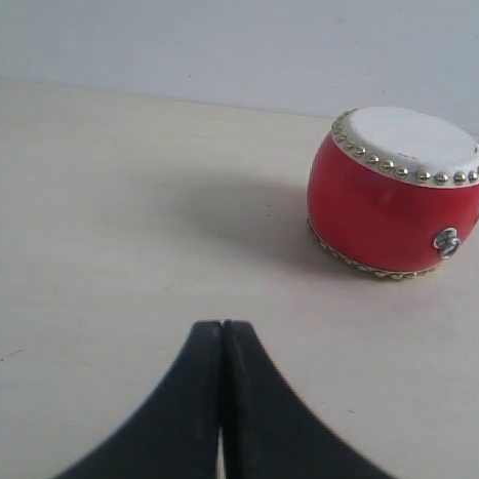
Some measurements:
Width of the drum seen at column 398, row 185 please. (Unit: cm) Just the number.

13.0

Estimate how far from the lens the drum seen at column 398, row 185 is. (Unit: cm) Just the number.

35.3

